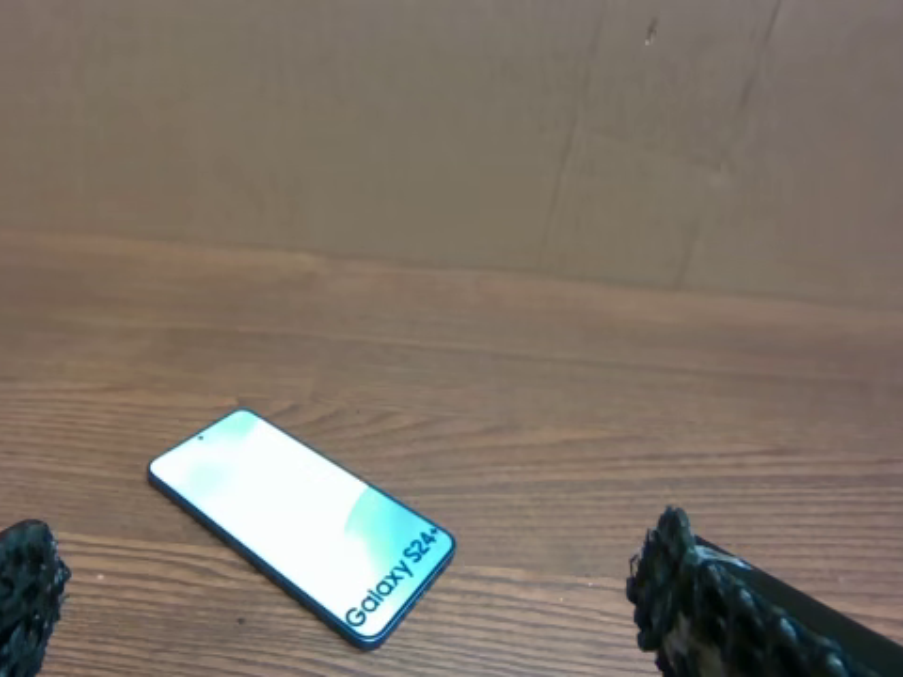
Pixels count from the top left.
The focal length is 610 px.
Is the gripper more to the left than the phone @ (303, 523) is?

No.

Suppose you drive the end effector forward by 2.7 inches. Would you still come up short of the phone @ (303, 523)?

Yes.

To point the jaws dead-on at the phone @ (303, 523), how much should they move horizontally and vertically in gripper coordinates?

Left 1.1 inches; down 5.6 inches.

